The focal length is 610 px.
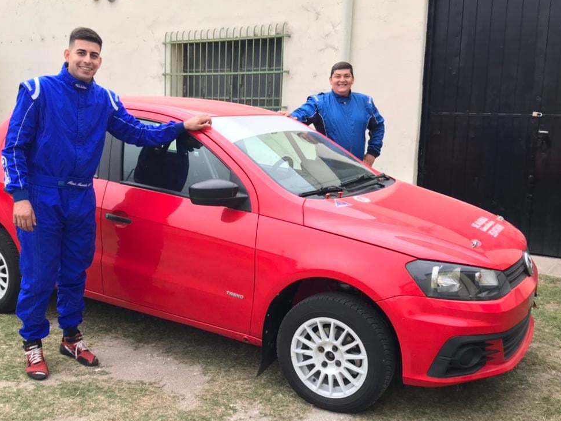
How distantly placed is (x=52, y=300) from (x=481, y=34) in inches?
203

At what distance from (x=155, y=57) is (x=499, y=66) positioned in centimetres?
494

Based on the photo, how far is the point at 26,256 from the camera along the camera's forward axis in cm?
350

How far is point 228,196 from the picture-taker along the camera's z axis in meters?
3.32

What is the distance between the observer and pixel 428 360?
299cm

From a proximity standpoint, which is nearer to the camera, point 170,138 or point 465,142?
point 170,138

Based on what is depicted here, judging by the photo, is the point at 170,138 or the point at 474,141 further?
the point at 474,141

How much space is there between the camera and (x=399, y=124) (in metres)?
7.13

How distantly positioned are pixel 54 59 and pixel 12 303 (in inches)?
276

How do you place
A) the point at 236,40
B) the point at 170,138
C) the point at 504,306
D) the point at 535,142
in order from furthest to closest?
1. the point at 236,40
2. the point at 535,142
3. the point at 170,138
4. the point at 504,306

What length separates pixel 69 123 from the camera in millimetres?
3409

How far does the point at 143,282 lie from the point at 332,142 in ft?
5.50

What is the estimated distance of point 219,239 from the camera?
11.2ft

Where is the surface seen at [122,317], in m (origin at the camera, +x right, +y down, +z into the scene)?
(-1.19, 0.80, 4.55)

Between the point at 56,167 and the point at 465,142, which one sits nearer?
the point at 56,167

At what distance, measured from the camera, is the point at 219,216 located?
3.46 metres

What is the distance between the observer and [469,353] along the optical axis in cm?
301

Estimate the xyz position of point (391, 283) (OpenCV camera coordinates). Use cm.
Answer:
(54, 36, 299)

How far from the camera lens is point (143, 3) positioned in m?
9.08

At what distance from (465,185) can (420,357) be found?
4.36 m

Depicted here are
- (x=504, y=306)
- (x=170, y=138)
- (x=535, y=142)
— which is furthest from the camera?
(x=535, y=142)

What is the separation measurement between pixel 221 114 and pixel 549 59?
4.11 m

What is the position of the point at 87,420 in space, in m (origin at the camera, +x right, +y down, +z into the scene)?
(-0.99, 1.07, 3.08)
